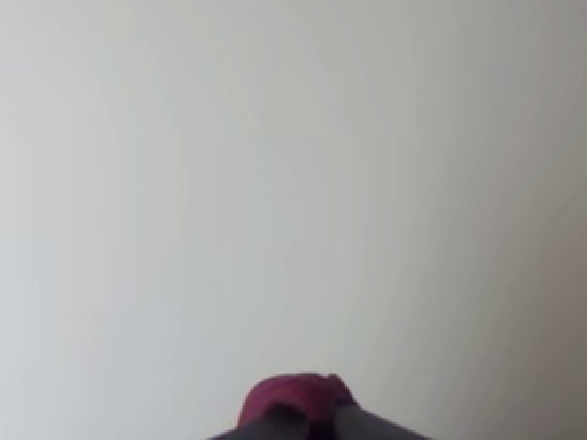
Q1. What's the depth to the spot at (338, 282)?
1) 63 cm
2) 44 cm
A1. 1

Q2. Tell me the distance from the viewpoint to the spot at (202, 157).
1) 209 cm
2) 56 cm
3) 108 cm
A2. 2

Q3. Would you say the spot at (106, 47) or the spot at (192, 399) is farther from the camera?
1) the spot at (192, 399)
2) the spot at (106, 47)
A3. 1

